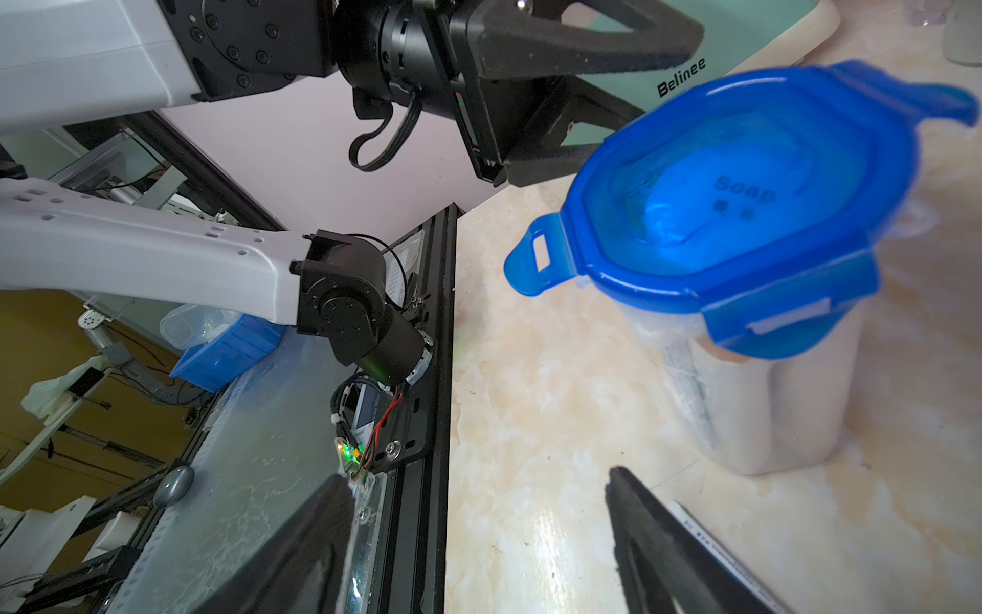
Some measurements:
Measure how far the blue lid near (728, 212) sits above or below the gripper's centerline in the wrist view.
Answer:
6.5 cm up
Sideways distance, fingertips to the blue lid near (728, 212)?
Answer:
6.8 cm right
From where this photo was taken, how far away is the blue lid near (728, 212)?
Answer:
9.5 cm
